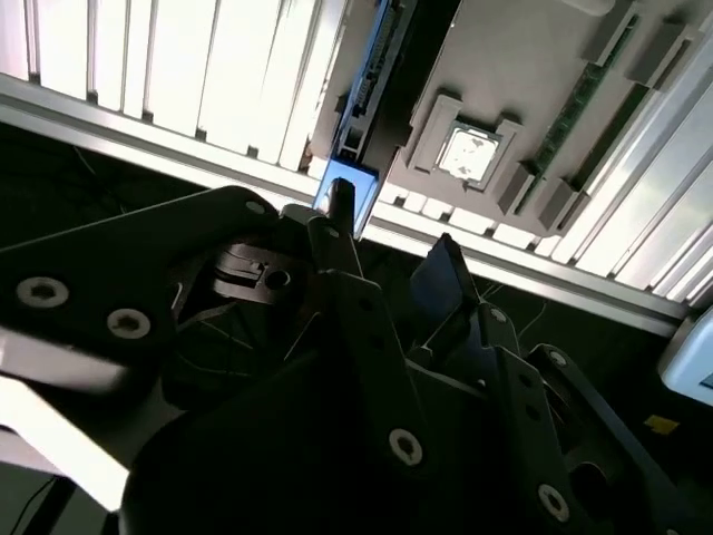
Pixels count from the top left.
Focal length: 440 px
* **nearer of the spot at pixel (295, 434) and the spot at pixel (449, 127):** the spot at pixel (295, 434)
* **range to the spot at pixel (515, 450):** 75mm
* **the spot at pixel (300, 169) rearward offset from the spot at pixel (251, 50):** 48mm
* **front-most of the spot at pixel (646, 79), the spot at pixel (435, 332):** the spot at pixel (435, 332)
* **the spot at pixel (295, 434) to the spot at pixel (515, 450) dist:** 38mm
